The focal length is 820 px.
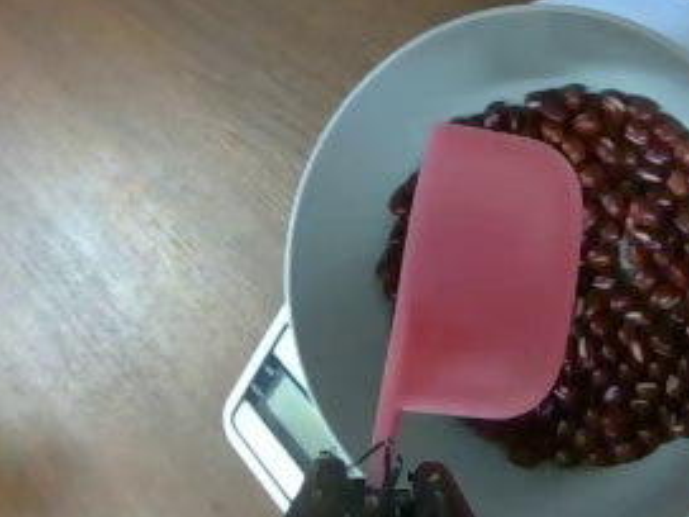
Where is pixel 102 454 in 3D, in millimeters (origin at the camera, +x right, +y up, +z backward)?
(-108, -88, -383)

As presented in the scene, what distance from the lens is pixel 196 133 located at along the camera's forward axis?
0.350 m

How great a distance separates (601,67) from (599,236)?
42mm

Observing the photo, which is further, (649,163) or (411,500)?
(649,163)

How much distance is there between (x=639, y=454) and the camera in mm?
200

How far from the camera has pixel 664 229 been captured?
193 mm

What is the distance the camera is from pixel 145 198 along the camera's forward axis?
0.368 m

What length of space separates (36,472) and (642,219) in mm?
325

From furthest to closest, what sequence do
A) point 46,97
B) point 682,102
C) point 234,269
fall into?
point 46,97, point 234,269, point 682,102

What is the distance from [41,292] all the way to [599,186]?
0.296 metres

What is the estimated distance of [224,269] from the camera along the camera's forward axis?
34.1cm

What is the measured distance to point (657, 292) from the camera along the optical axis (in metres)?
0.195

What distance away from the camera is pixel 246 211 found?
1.097 ft

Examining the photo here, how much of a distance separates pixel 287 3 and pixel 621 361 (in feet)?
0.651

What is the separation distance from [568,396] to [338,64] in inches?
6.34

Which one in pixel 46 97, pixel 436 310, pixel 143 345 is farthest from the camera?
pixel 46 97

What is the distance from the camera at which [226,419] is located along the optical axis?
319 millimetres

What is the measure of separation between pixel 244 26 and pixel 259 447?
0.167m

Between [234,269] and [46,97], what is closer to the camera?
[234,269]

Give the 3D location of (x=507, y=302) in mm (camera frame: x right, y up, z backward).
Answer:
(24, -6, -121)

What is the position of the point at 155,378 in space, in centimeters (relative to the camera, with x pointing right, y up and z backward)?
(-8.0, -5.1, -36.3)

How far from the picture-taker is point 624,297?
199 mm

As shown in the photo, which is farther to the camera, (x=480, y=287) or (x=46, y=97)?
(x=46, y=97)
